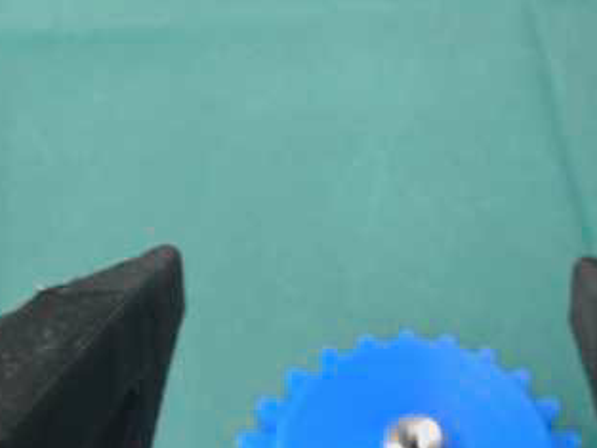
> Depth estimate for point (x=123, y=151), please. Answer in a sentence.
I'd estimate 14 inches.
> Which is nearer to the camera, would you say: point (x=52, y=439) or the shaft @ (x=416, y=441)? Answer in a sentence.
Point (x=52, y=439) is closer to the camera.
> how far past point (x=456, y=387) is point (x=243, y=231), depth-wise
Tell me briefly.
About 3 inches further away.
